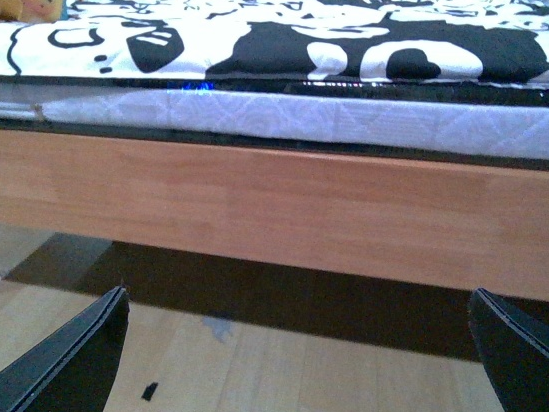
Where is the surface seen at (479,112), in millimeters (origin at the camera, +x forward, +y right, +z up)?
(415, 211, 96)

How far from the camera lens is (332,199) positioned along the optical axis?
18.73 inches

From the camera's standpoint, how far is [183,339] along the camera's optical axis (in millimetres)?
745

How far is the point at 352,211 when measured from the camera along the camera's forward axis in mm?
478

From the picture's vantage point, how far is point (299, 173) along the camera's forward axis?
0.469 m

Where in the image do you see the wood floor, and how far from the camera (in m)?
(323, 389), 0.656 m

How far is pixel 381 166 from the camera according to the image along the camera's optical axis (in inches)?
17.48

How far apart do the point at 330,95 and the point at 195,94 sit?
0.155 meters

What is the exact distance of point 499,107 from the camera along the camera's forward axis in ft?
1.351

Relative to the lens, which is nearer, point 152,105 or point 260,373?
point 152,105

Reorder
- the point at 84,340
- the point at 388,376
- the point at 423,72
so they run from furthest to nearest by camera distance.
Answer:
the point at 388,376 > the point at 423,72 > the point at 84,340

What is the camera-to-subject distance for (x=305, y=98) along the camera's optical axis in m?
0.440

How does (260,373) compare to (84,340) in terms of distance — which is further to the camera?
(260,373)

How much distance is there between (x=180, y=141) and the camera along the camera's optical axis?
494mm

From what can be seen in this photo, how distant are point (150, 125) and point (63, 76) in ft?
0.398

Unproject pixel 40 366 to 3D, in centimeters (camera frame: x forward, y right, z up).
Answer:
(6.8, -4.1, -2.8)

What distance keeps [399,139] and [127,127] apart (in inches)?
13.14
